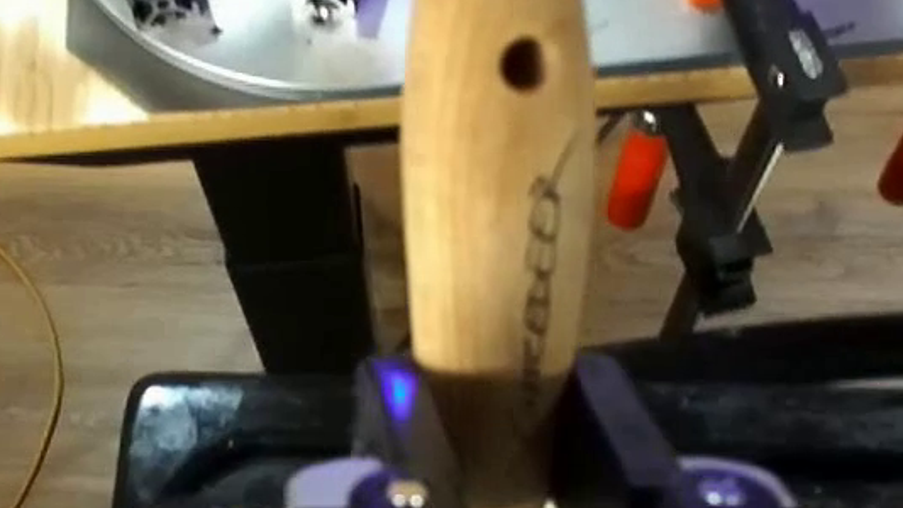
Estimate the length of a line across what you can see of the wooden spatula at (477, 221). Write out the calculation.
True size ≈ 2.4 cm
Edge pixels: (405, 221), (593, 221)
Size in the image = 593 − 405 = 188 px
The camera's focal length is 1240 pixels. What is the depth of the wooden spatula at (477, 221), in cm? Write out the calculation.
Distance = focal length × true size / size in the image = 1240 × 2.4 / 188 = 15.8 cm
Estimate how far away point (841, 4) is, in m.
0.448
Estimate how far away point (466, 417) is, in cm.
16.6
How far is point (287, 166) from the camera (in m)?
0.605
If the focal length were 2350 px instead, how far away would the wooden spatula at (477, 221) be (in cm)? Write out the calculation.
Distance = focal length × true size / size in the image = 2350 × 2.4 / 188 = 30.0 cm
